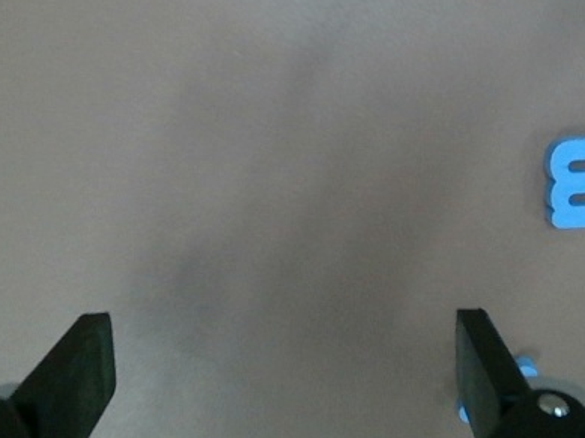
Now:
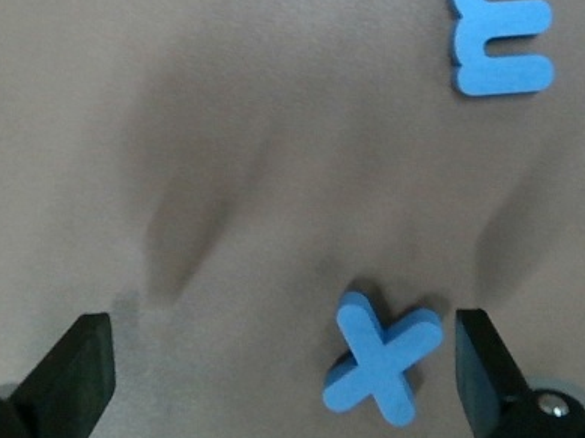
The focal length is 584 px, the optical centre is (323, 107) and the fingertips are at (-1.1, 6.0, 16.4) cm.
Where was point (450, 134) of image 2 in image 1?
[539, 248]
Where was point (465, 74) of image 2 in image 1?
[556, 215]
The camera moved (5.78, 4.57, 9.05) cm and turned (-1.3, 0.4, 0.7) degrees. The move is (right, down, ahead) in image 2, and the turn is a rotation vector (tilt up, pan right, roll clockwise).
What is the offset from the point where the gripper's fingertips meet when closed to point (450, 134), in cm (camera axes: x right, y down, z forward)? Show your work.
Match in image 1: (539, 248)
Lens distortion: small
Corrected for the turn = (539, 248) rotated by (1.3, -0.4, -0.7) degrees = (535, 231)
Shift in y = 231 − 134 = 97 px
Pixels from centre = 231 − 107 = 124 px
Depth = (focal length × move down − pixels from centre × move ahead) ÷ shift = (584 × 4.57 − 124 × 9.05) ÷ 97 = (2668.88 − 1122.2) ÷ 97 = 1546.68 ÷ 97 = 15.9 cm
Right of the camera = (x − centre x) × depth ÷ focal length = (450 − 323) × 15.9 ÷ 584 = 3.5 cm
Down from the camera = (y − centre y) × depth ÷ focal length = (134 − 107) × 15.9 ÷ 584 = 0.7 cm
From the fingertips = (right, down, depth) − fingertips = (3.5, 0.7, 15.9) − (-1.1, 6.0, 16.4) = (4.6, -5.3, -0.5) cm
If I closed now, would that point be between the fingertips? no
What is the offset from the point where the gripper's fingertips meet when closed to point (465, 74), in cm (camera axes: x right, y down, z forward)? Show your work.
Match in image 1: (556, 215)
Lens distortion: small
Corrected for the turn = (556, 215) rotated by (1.3, -0.4, -0.7) degrees = (552, 198)
Shift in y = 198 − 74 = 124 px
Pixels from centre = 198 − 107 = 91 px
Depth = (focal length × move down − pixels from centre × move ahead) ÷ shift = (584 × 4.57 − 91 × 9.05) ÷ 124 = (2668.88 − 823.55) ÷ 124 = 1845.33 ÷ 124 = 14.9 cm
Right of the camera = (x − centre x) × depth ÷ focal length = (465 − 323) × 14.9 ÷ 584 = 3.6 cm
Down from the camera = (y − centre y) × depth ÷ focal length = (74 − 107) × 14.9 ÷ 584 = -0.8 cm
From the fingertips = (right, down, depth) − fingertips = (3.6, -0.8, 14.9) − (-1.1, 6.0, 16.4) = (4.7, -6.8, -1.5) cm
If I closed now, would that point be between the fingertips? no
